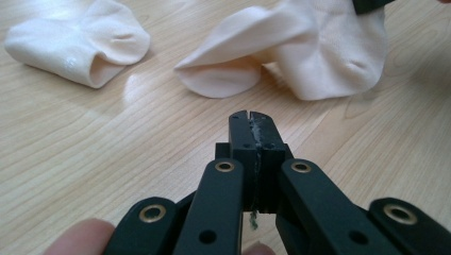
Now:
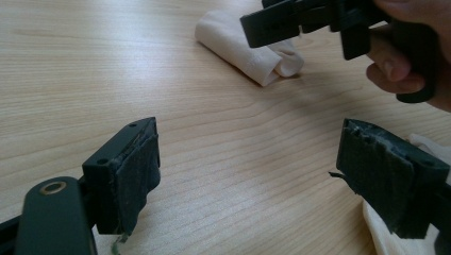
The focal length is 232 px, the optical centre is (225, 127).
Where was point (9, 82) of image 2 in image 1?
out of view
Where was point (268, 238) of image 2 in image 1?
out of view
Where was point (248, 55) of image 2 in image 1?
[61, 63]
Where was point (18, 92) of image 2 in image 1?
out of view
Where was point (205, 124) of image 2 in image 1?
[14, 164]
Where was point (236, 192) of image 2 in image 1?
[38, 233]
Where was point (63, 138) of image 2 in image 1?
out of view
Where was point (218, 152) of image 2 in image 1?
[24, 192]
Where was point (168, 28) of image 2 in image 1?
out of view
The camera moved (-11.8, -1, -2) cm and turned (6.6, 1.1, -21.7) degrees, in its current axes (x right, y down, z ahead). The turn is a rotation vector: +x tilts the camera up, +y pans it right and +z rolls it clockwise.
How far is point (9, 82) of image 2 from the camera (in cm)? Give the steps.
Match in image 1: out of view, so can't triangulate
Depth ≈ 13.0 cm
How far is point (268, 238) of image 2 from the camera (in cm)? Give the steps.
Match in image 1: out of view, so can't triangulate
Depth ≈ 11.7 cm
